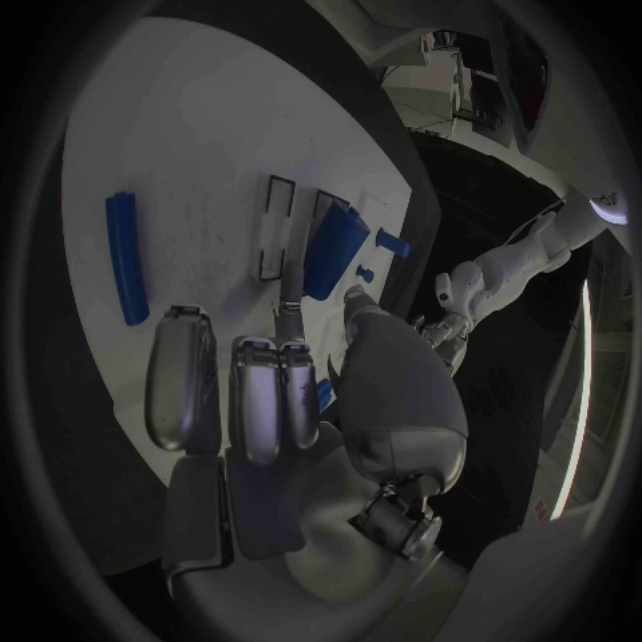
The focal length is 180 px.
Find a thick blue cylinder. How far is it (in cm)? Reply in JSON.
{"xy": [341, 233], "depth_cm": 11.6}
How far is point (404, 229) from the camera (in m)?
0.309
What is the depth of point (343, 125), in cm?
12.1
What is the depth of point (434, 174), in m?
0.956
